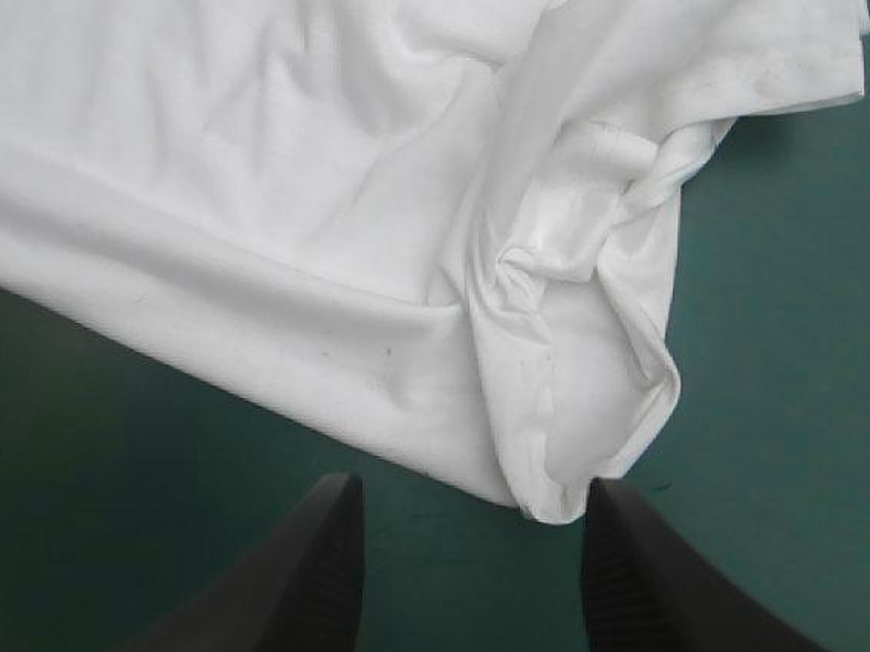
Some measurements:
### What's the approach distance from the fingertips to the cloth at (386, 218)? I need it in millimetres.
191 mm in the pointing direction.

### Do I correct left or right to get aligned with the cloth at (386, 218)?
Confirmed: left.

